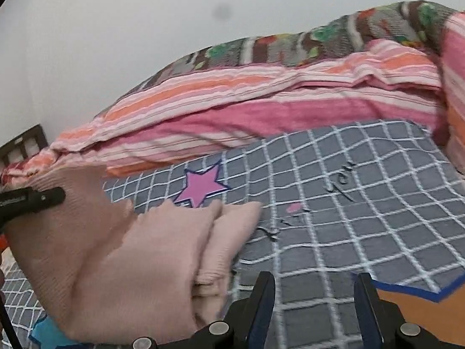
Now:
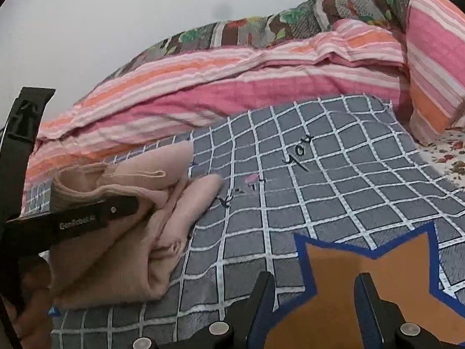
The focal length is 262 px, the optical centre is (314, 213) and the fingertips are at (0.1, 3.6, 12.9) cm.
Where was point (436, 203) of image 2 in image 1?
out of view
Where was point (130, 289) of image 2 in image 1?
[171, 329]
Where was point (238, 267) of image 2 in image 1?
[300, 313]
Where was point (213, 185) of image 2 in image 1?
[253, 213]
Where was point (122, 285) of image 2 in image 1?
[161, 322]
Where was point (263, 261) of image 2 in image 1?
[325, 306]
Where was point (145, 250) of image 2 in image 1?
[183, 285]
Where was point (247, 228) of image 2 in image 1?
[301, 267]
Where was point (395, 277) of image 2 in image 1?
[456, 319]
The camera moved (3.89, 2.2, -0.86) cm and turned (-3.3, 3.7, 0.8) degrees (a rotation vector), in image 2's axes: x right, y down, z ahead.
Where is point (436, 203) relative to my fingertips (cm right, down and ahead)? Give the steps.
Match in image 1: out of view, so can't triangulate
Depth ≈ 25.5 cm
Right of the camera ≈ 12.9 cm
Down from the camera ≈ -1.0 cm
From the fingertips = (right, down, depth) − fingertips = (12.9, -1.0, 25.5) − (0.1, 3.6, 12.9) = (12.8, -4.6, 12.6) cm
Between the fingers? no
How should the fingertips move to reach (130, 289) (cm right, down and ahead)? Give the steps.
Match in image 1: (171, 329)
Lens distortion: too large to triangulate
Depth ≈ 17.6 cm
Right of the camera ≈ -15.8 cm
Down from the camera ≈ 6.5 cm
From the fingertips = (right, down, depth) − fingertips = (-15.8, 6.5, 17.6) − (0.1, 3.6, 12.9) = (-15.9, 2.9, 4.7) cm
Between the fingers? no
